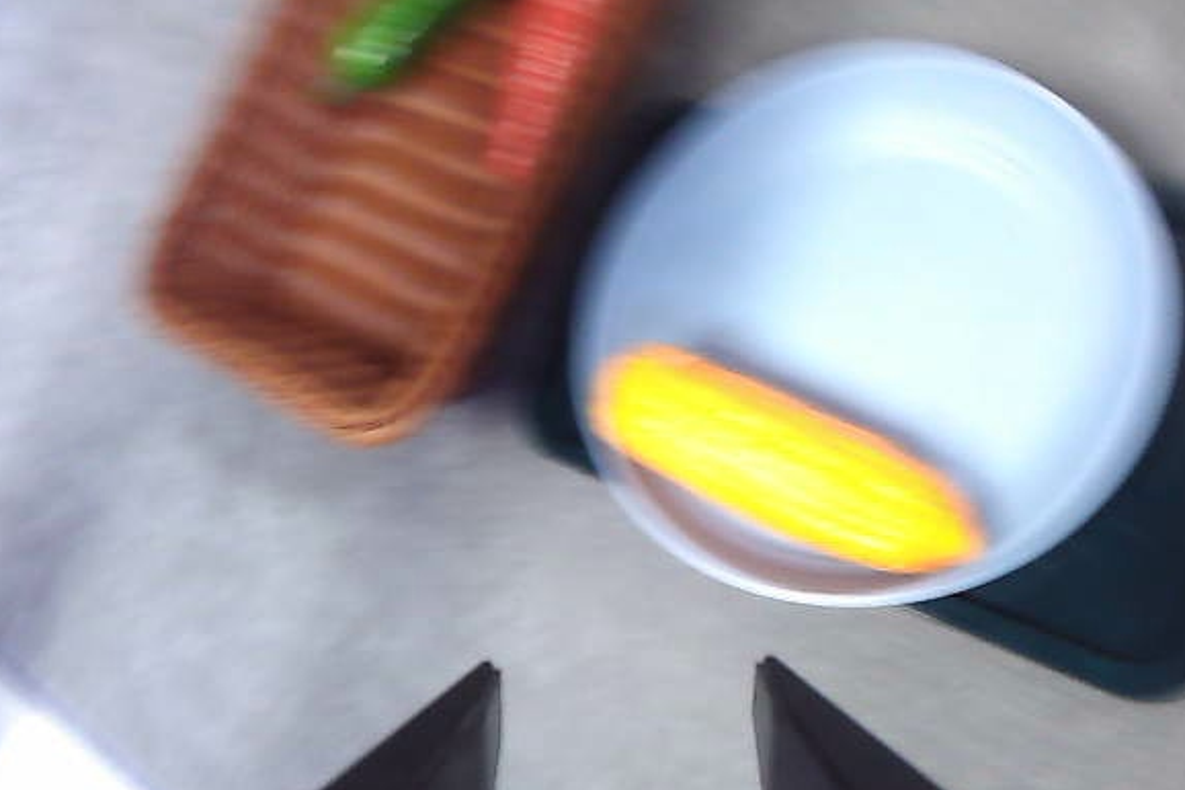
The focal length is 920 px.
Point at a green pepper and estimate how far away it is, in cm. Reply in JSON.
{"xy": [406, 13], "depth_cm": 43.0}
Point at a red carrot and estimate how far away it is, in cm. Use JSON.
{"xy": [560, 9], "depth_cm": 36.4}
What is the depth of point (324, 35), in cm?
45.1
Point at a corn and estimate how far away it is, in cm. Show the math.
Pixel: (806, 475)
Edges: (597, 380), (979, 552)
Span in pixels = √((979 - 597)² + (552 - 380)²) = 419 px
Actual span ≈ 14.2 cm
Distance from the camera = focal length · actual span / span in pixels = 920 · 14.2 / 419 = 31.2 cm
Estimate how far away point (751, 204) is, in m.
0.366
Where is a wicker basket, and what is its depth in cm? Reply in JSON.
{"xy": [343, 249], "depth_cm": 45.3}
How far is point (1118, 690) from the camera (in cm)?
28.4
